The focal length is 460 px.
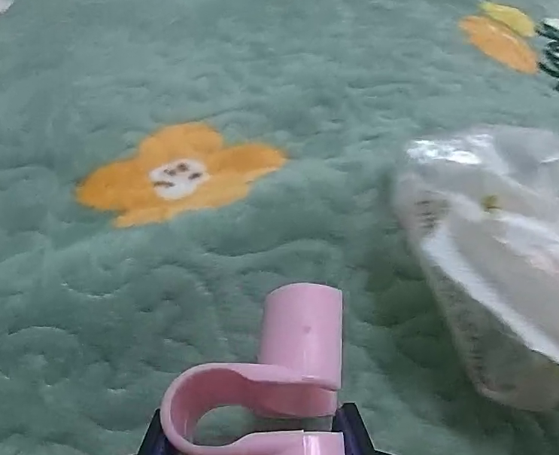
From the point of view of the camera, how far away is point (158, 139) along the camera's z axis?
20.4 cm

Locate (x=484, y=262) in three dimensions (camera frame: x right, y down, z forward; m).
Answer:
(0.060, 0.008, 0.125)

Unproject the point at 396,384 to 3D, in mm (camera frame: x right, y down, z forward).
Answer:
(39, 51, 143)

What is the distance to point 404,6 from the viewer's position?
13.71 inches

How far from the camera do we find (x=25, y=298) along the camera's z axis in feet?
0.46

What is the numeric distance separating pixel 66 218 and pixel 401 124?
166mm

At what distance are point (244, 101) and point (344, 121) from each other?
5.0 cm

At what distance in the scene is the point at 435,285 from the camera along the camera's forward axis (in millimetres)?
131

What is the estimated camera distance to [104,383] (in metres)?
0.13

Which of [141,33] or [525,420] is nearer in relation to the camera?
[525,420]

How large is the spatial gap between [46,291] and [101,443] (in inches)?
2.23

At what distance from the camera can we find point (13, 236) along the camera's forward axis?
15.7 cm

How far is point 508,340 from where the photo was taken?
11.7 centimetres

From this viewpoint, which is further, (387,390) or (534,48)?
(534,48)

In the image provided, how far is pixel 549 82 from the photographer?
315 millimetres

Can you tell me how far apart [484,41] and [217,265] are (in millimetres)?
308

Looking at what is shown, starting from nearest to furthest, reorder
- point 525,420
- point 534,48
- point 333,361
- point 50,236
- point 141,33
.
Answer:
point 333,361 < point 525,420 < point 50,236 < point 141,33 < point 534,48

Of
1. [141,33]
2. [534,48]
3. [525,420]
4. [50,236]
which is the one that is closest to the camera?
[525,420]

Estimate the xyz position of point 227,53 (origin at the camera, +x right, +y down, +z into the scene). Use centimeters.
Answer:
(-2.9, -10.5, 26.1)

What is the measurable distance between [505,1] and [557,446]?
1.580 feet

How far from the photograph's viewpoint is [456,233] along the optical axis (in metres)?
0.13

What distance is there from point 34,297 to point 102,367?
1.45 inches

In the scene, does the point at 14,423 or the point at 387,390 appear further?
the point at 387,390
